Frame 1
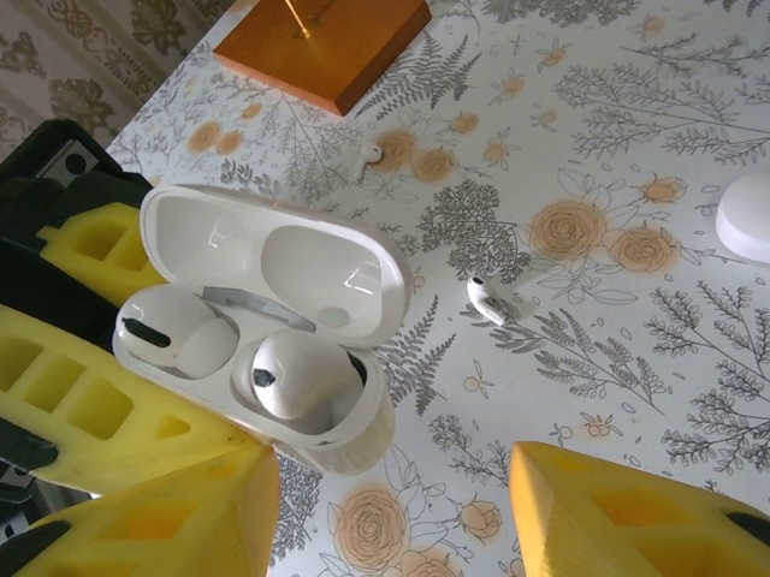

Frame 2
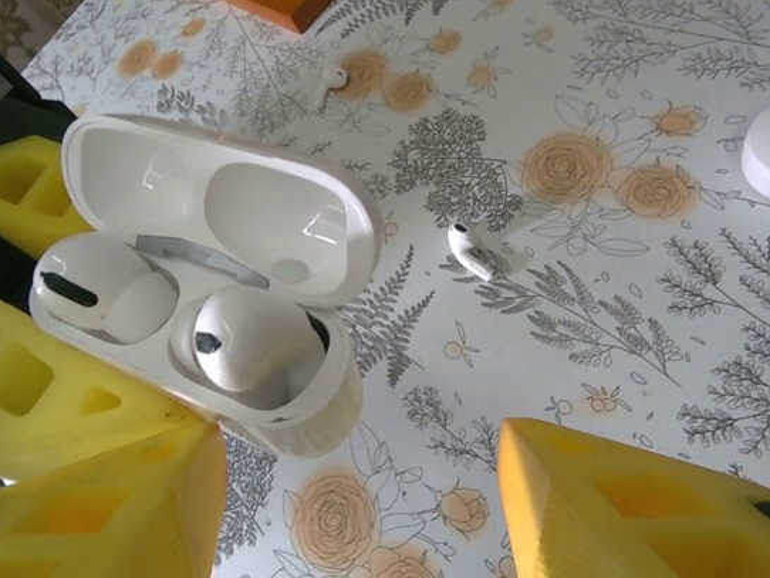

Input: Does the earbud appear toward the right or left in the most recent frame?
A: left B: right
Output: A
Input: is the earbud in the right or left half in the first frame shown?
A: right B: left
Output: B
